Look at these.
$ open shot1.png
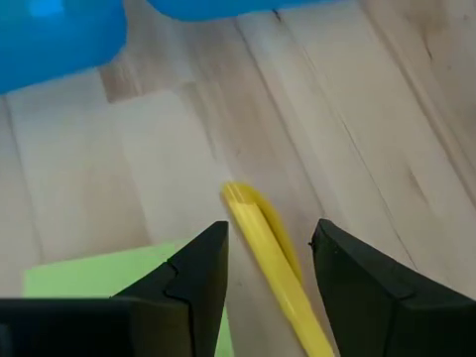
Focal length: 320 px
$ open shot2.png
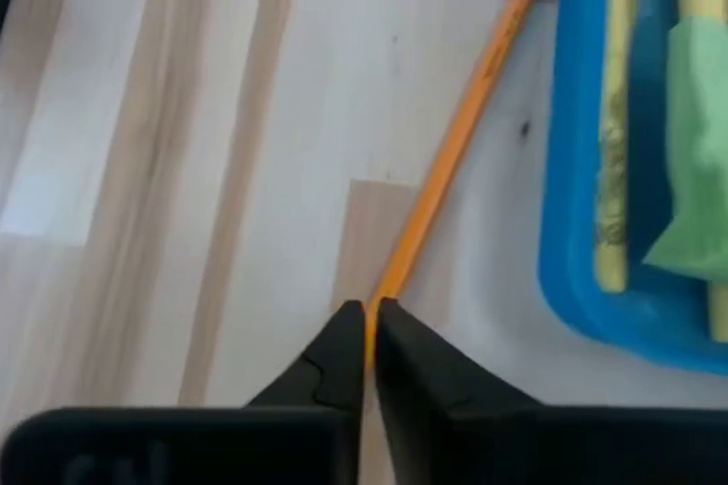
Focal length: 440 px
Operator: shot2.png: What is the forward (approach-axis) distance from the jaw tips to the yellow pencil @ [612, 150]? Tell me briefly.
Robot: Around 35 mm forward.
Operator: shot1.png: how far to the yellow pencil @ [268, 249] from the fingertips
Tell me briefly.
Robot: 31 mm.
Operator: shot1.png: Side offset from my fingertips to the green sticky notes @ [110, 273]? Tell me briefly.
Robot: Estimate: 65 mm left.
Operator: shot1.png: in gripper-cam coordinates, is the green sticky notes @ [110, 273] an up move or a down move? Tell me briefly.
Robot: Go down to aim at the green sticky notes @ [110, 273].
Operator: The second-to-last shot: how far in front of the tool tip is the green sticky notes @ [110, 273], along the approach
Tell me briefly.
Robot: Approximately 13 mm.
